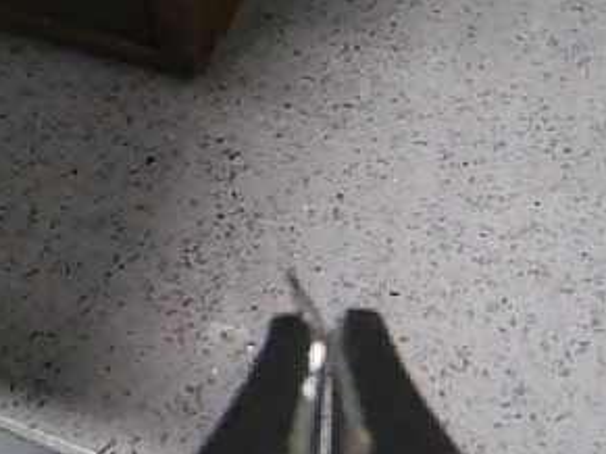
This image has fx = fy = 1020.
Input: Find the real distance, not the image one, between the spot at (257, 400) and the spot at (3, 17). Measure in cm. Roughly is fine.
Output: About 29cm.
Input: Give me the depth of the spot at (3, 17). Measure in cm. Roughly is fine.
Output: About 35cm.
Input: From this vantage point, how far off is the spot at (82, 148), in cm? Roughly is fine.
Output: About 33cm.
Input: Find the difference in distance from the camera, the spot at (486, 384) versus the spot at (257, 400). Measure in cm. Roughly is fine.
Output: About 19cm.
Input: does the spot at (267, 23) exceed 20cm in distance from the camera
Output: Yes.
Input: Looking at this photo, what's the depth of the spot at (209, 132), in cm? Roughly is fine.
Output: About 33cm.
